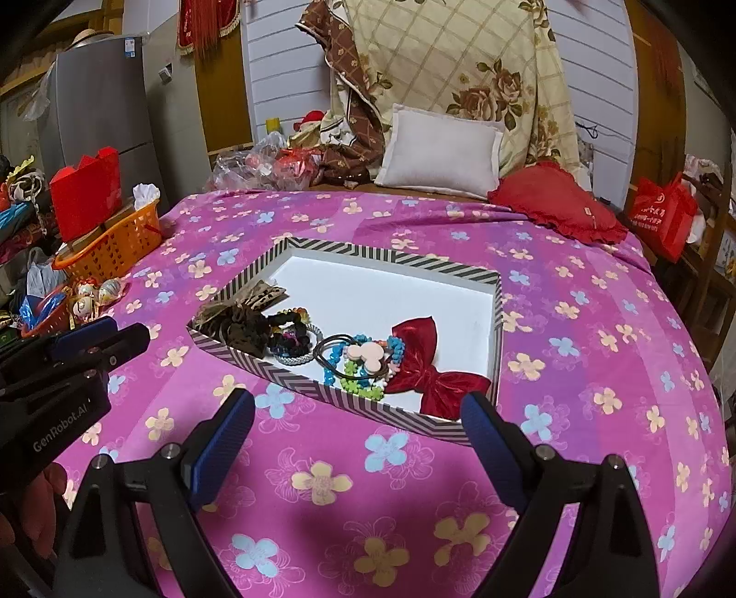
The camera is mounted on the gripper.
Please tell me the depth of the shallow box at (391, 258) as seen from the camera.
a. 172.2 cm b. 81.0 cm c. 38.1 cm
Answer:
c. 38.1 cm
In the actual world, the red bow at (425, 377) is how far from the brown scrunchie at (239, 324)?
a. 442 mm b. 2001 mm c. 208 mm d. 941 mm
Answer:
c. 208 mm
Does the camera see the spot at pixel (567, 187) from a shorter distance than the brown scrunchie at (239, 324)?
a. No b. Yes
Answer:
a. No
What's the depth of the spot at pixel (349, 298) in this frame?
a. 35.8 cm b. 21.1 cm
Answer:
a. 35.8 cm
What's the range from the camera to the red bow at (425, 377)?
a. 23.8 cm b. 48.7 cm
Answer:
a. 23.8 cm
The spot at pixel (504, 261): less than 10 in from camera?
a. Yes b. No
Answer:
b. No
